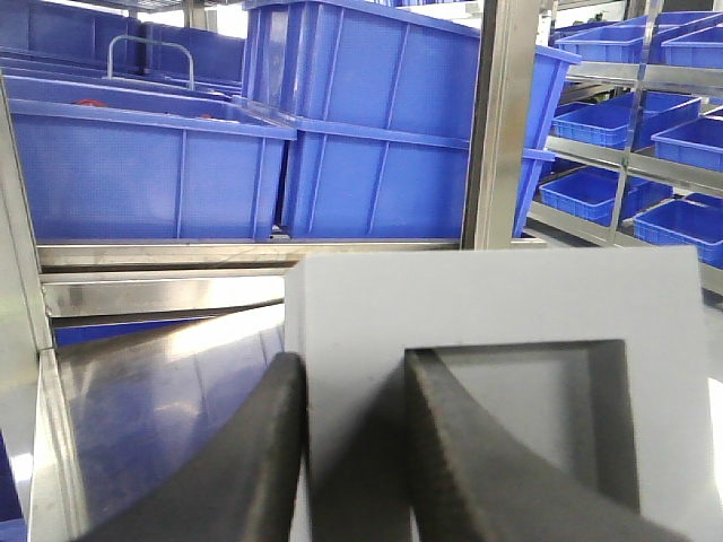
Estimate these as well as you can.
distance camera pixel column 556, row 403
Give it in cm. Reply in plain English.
Along the camera's viewing axis, pixel column 556, row 403 is 12.1 centimetres out.
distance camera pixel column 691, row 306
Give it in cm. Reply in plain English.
Along the camera's viewing axis, pixel column 691, row 306 is 12.4 centimetres out.
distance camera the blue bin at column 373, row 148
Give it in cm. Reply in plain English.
Along the camera's viewing axis, the blue bin at column 373, row 148 is 80.4 centimetres out.
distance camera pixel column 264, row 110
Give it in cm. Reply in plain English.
Along the camera's viewing axis, pixel column 264, row 110 is 86.6 centimetres out.
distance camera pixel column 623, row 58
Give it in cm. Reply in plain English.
Along the camera's viewing axis, pixel column 623, row 58 is 269.5 centimetres out.
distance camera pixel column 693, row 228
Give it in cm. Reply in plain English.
Along the camera's viewing axis, pixel column 693, row 228 is 276.2 centimetres out.
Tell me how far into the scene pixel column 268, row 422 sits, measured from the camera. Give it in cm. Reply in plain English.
Pixel column 268, row 422 has a depth from the camera of 8.7 centimetres.
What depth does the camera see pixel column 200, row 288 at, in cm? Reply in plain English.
In this image, the depth of pixel column 200, row 288 is roughly 67.8 centimetres.
